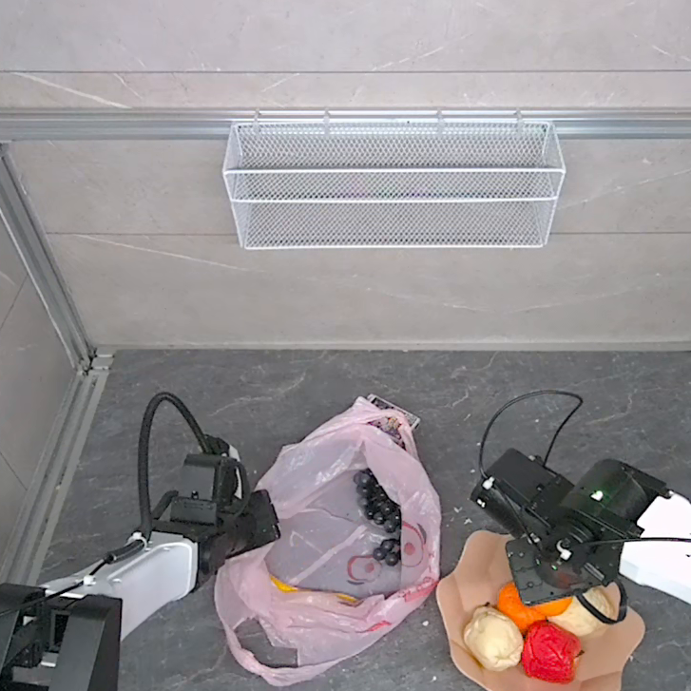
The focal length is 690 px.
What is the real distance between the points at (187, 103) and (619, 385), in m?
0.806
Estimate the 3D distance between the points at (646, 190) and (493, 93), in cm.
28.8
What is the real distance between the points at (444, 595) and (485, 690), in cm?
12.2
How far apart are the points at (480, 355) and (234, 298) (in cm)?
44.1
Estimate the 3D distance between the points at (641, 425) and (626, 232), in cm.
31.0
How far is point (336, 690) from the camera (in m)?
0.860
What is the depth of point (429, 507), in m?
0.905
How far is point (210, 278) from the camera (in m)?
1.155
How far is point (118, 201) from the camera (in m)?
1.042
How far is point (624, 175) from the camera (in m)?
1.016
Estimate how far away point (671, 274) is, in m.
1.155
